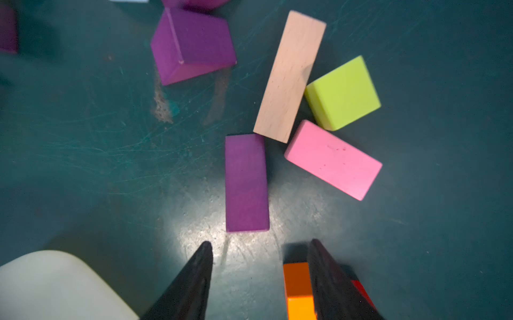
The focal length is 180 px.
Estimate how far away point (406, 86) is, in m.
0.129
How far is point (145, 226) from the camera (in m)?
0.147
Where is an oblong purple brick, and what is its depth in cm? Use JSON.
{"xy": [244, 151], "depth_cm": 12.4}
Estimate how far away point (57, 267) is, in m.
0.133
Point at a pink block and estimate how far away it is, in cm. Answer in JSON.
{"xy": [316, 151], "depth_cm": 12.1}
